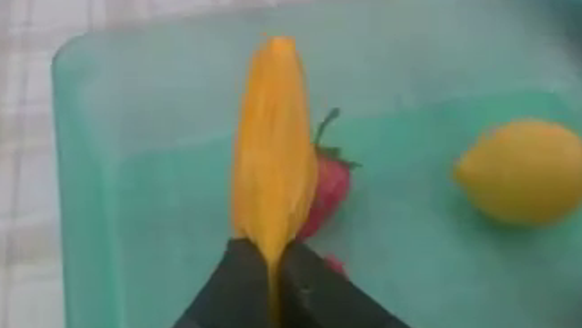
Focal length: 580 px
(1) Measure pixel (443, 38) to the yellow lemon seen at (532, 171), straight line. Measure in inches.
Solution: 3.5 inches.
(2) Tell which is farther away: the yellow lemon seen at (532, 171) or pixel (443, 38).
Solution: Pixel (443, 38).
(3) Estimate the camera's range to pixel (158, 316). Measure in inches.
Solution: 9.0 inches.
(4) Estimate how far from the lens pixel (59, 302) is. Measure in inches.
Solution: 8.9 inches.
(5) Please tell me the depth of pixel (244, 214) as seen from the camera. Measure in inches.
Solution: 4.2 inches.
(6) How far back from the lens is pixel (99, 280)? Measure in inches.
Solution: 9.2 inches.
(7) Please report the distance between the lens and pixel (513, 119). Measure in inches.
Solution: 12.3 inches.
